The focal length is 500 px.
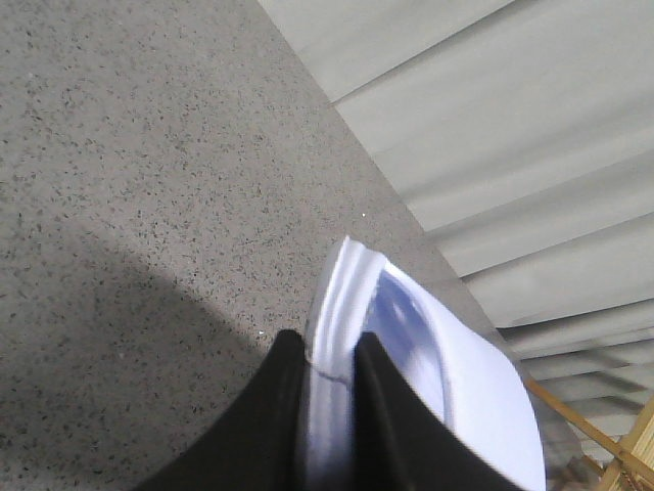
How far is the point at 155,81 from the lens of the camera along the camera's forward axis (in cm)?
33.1

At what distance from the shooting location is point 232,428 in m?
0.07

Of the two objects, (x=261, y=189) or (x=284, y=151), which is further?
(x=284, y=151)

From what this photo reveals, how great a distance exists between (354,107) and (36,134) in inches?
15.27

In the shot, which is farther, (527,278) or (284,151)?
(527,278)

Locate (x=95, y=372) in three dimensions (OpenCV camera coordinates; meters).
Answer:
(-0.108, 0.068, 0.236)

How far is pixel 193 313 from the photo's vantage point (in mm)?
298

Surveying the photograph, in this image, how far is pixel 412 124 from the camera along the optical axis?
1.942 ft

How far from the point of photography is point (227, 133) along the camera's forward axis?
382 mm

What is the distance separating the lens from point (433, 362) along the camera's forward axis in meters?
0.15

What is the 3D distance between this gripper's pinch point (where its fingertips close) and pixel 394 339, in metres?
0.04

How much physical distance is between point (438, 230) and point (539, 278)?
0.691ft

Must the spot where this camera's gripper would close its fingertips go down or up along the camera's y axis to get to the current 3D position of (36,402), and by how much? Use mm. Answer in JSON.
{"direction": "down", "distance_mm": 40}

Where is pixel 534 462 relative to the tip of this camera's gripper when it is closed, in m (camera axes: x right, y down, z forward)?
(0.068, 0.044, 0.049)

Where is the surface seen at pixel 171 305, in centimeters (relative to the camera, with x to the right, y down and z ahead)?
(-8.8, 4.5, 28.6)

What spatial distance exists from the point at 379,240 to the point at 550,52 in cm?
26.0

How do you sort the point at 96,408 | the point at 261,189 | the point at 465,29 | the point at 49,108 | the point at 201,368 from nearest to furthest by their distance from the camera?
the point at 96,408
the point at 49,108
the point at 201,368
the point at 261,189
the point at 465,29

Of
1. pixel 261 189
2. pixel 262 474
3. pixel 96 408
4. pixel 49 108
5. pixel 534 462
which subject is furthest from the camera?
pixel 261 189

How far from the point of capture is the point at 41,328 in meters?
0.22

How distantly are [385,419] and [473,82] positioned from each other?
521 mm

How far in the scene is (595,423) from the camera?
1168 millimetres

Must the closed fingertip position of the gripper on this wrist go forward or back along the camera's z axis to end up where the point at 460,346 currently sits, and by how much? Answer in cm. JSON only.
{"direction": "forward", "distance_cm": 4.0}

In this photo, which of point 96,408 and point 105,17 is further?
point 105,17

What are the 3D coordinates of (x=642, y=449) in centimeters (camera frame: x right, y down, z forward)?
(50.6, 36.0, 81.5)

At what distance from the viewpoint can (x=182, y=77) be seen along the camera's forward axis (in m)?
0.36

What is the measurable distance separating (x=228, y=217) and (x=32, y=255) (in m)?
0.14

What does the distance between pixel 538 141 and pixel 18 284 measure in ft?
1.87
